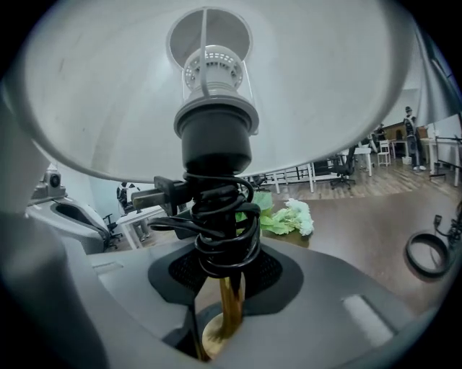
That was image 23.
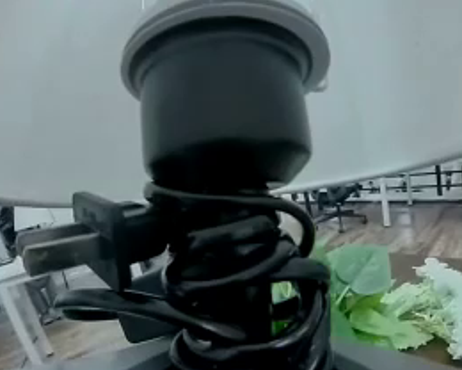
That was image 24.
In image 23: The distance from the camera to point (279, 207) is 0.52 m.
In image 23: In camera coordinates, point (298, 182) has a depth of 3.20 m.
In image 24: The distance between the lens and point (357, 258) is 0.27 m.
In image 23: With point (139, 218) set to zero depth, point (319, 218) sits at -0.80 m.
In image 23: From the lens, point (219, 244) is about 0.08 m away.
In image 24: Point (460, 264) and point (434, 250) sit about 1.86 m from each other.
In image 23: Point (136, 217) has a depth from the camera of 1.09 m.
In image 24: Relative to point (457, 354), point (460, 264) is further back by 0.21 m.
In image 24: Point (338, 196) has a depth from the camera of 2.95 m.
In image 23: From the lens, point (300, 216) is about 0.31 m away.
